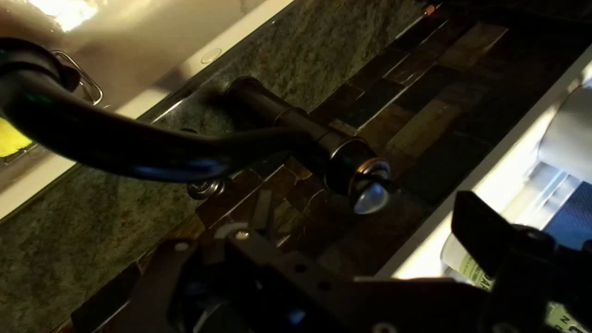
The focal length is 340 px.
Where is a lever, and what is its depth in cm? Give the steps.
Position in the image: (369, 199)
Edge pixels: (358, 214), (384, 188)
Span in the image = sqrt((384 - 358)**2 + (214 - 188)**2) = 37 px
Physical span ~ 3.1 cm
Depth = focal length * physical span / span in the image = 340 * 3.1 / 37 = 28.5 cm
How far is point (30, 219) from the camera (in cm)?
35.4
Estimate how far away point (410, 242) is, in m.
0.32
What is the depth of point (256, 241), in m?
0.11
